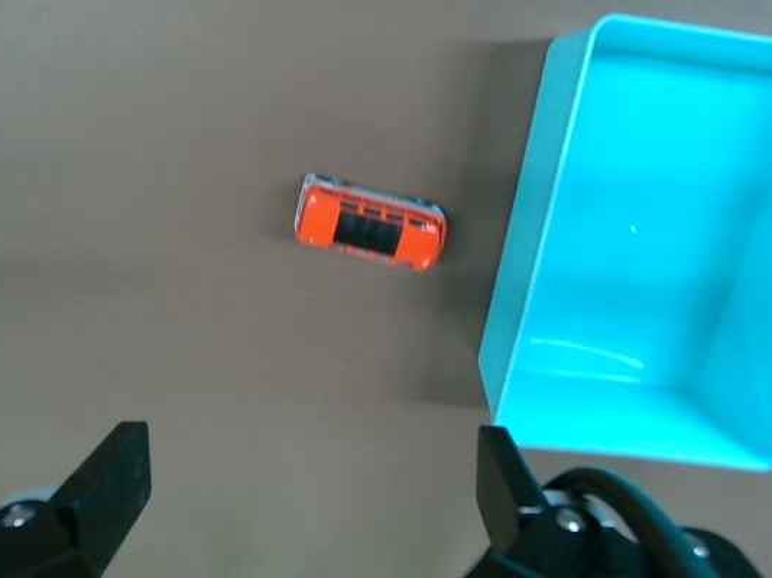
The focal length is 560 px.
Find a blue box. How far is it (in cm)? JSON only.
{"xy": [648, 333], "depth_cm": 52.0}
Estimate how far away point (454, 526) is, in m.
0.587
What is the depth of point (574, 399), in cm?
50.0
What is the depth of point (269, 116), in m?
0.460
